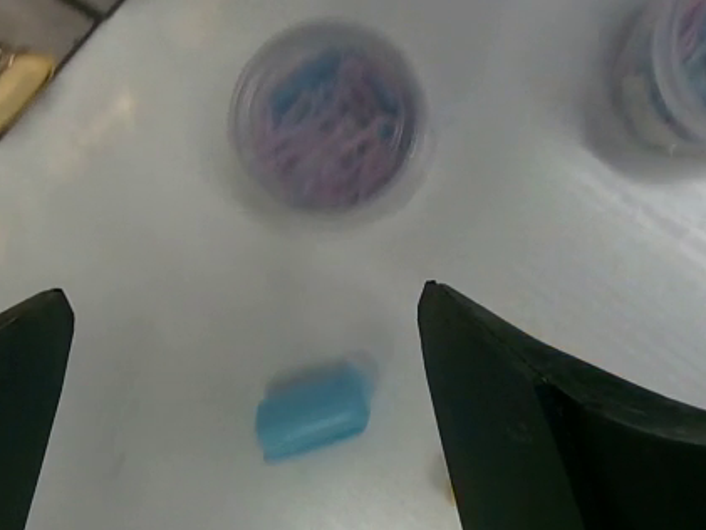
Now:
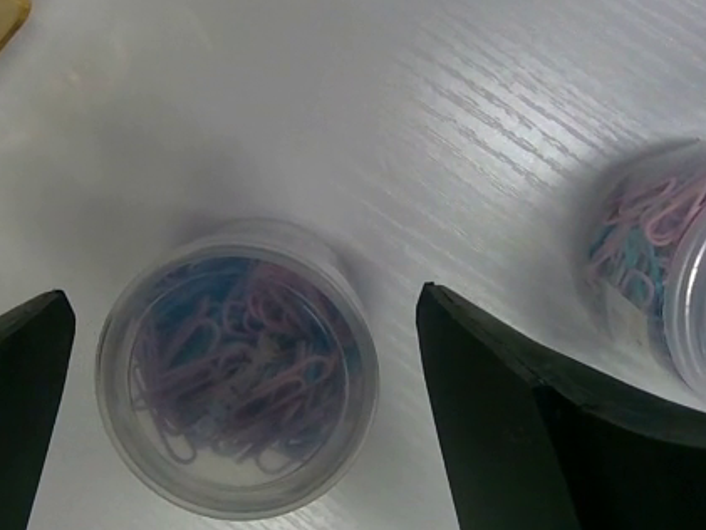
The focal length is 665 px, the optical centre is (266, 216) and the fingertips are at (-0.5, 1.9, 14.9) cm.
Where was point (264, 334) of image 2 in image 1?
[348, 112]
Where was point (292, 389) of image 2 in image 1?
[369, 147]
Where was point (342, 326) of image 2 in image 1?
[407, 98]
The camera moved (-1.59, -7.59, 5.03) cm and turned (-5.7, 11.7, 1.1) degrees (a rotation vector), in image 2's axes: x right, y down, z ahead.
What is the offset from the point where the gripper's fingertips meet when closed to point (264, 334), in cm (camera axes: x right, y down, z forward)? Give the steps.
In image 1: (348, 112)
Lens distortion: small
Corrected for the turn = (348, 112) rotated by (5.7, -11.7, -1.1) degrees = (209, 43)
Disparity in y = 43 - 334 = -291 px
Pixels from centre = 43 - 216 = -173 px
Depth = (focal length · move down - pixels from centre · move ahead) / disparity = (665 · (-7.59) - (-173) · 5.03) / (-291) = (-5047.35 - (-870.19)) / (-291) = -4177.16 / (-291) = 14.4 cm
Right of the camera = (x - centre x) · depth / focal length = (264 - 266) · 14.4 / 665 = 0.0 cm
Down from the camera = (y - centre y) · depth / focal length = (334 - 216) · 14.4 / 665 = 2.6 cm
From the fingertips = (right, down, depth) - fingertips = (0.0, 2.6, 14.4) - (-0.5, 1.9, 14.9) = (0.5, 0.7, -0.5) cm
Between the fingers? yes
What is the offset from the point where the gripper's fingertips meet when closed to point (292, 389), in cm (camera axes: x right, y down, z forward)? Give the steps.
In image 1: (369, 147)
Lens distortion: small
Corrected for the turn = (369, 147) rotated by (5.7, -11.7, -1.1) degrees = (231, 79)
Disparity in y = 79 - 389 = -310 px
Pixels from centre = 79 - 216 = -137 px
Depth = (focal length · move down - pixels from centre · move ahead) / disparity = (665 · (-7.59) - (-137) · 5.03) / (-310) = (-5047.35 - (-689.11)) / (-310) = -4358.24 / (-310) = 14.1 cm
Right of the camera = (x - centre x) · depth / focal length = (292 - 266) · 14.1 / 665 = 0.6 cm
Down from the camera = (y - centre y) · depth / focal length = (389 - 216) · 14.1 / 665 = 3.7 cm
From the fingertips = (right, down, depth) - fingertips = (0.6, 3.7, 14.1) - (-0.5, 1.9, 14.9) = (1.1, 1.8, -0.8) cm
Between the fingers? yes
